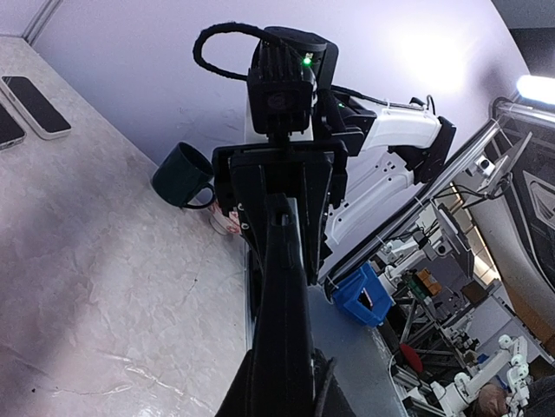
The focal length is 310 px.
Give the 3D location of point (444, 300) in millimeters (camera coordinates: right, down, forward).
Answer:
(2124, 1161, 3413)

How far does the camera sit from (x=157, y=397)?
22.8 centimetres

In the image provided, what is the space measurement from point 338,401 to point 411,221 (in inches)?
31.04

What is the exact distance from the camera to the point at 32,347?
16.6 cm

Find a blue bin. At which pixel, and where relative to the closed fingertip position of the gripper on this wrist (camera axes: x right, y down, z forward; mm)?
[364,296], offset (248, 202, 746)

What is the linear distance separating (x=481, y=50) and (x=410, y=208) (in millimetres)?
486

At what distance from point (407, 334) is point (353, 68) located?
11.969ft

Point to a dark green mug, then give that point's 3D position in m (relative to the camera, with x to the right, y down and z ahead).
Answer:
(182, 176), at (-0.162, -0.055, 0.501)

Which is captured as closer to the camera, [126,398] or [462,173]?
[126,398]

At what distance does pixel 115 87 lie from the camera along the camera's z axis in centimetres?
58.4

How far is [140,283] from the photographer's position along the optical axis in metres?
0.324

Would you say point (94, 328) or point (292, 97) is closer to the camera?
point (292, 97)

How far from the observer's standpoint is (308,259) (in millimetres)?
175

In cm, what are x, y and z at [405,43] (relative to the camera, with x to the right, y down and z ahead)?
(29.8, -38.9, 60.5)

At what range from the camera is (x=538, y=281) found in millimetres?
3742

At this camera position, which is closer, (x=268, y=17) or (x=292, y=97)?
(x=292, y=97)

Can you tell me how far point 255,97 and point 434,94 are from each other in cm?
68.1

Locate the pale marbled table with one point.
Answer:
[88, 286]

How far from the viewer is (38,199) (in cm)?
27.1

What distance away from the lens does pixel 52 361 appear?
6.80 inches
